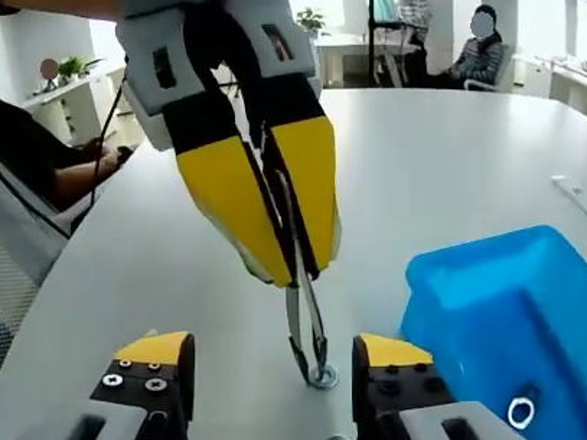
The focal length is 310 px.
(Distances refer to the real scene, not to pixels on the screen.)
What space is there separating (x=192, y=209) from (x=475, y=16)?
7.856ft

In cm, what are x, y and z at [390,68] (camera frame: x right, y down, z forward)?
(72.9, -110.0, 197.3)

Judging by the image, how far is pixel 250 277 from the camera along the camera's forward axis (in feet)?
0.693

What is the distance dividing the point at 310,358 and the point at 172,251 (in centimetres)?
14.3

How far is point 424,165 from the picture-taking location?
0.331m

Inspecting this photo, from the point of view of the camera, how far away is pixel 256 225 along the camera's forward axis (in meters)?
0.084

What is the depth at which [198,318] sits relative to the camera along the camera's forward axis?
0.600ft

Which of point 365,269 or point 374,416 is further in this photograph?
point 365,269

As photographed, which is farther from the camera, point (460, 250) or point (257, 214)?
point (460, 250)

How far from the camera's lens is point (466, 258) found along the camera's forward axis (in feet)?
0.480

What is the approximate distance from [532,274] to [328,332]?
149mm

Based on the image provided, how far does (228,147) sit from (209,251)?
0.160m

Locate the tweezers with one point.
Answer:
[306,331]

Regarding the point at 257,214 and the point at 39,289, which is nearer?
the point at 257,214

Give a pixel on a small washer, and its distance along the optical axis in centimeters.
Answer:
(320,380), 14.6 centimeters

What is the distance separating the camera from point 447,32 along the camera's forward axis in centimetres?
325.1

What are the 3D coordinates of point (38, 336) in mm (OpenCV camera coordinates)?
(-187, 92, 155)

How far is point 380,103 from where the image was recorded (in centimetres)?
54.8

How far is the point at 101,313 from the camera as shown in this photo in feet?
0.593
